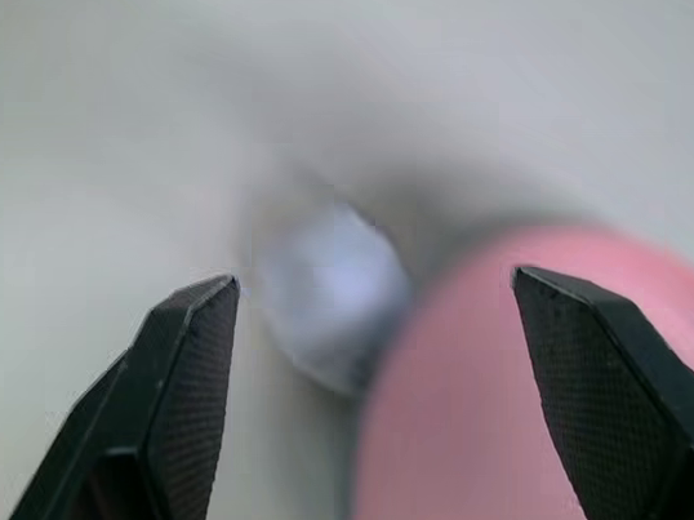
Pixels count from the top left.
the spot at 679,365/the spot at 680,321 farther from lens:
The spot at 680,321.
distance camera to the spot at 692,314:
22.4 cm.
camera-to-spot at 603,425 distance:
7.2 cm.
the spot at 387,145 camera range:
22.0 cm.
dist the spot at 654,497 to the spot at 680,321:
19.4 cm.
farthest of the spot at 213,347 and the spot at 654,497:
The spot at 213,347.
